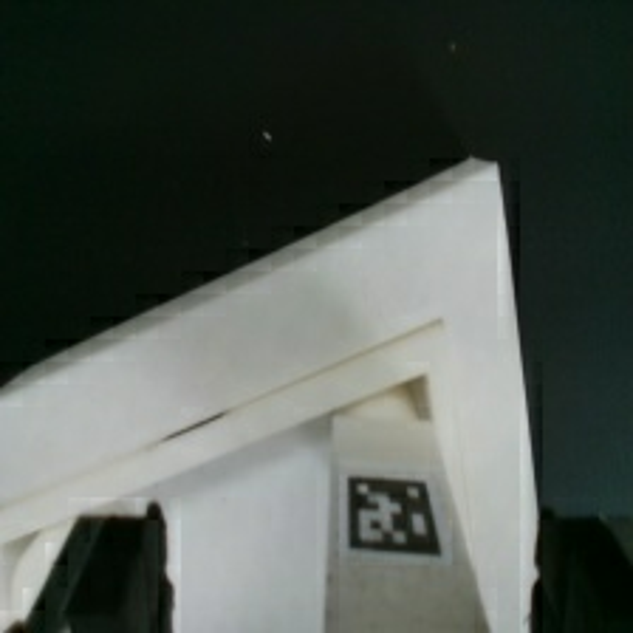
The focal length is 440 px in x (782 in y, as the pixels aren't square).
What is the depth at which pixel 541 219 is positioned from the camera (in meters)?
0.154

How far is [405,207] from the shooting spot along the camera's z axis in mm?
129

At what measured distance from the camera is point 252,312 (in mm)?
135

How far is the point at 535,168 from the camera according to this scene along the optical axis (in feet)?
0.497

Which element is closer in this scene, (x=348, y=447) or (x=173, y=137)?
(x=348, y=447)

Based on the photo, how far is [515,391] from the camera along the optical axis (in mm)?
132

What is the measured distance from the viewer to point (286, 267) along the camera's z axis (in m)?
0.132

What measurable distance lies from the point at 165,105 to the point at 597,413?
166 millimetres

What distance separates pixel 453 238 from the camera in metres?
0.128

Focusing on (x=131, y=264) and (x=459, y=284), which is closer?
(x=459, y=284)

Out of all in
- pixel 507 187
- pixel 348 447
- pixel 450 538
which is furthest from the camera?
pixel 507 187

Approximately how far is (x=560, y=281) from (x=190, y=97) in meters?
0.134

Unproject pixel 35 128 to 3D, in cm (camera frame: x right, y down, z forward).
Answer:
(-10.2, -3.7, 16.0)

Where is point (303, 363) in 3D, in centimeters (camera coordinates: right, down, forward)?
(-0.5, 0.9, 13.6)

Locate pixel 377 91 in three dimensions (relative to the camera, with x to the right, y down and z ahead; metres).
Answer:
(0.019, -0.042, 0.151)

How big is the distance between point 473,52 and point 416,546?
0.318 ft

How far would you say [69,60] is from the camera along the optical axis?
0.514 feet

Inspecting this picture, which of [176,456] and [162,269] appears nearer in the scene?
[176,456]

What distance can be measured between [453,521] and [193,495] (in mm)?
107

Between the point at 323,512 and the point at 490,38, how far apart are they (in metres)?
0.111

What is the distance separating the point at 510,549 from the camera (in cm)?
13.9

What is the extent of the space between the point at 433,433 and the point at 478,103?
0.215 ft

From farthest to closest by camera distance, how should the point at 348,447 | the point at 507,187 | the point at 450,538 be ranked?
the point at 507,187 → the point at 348,447 → the point at 450,538
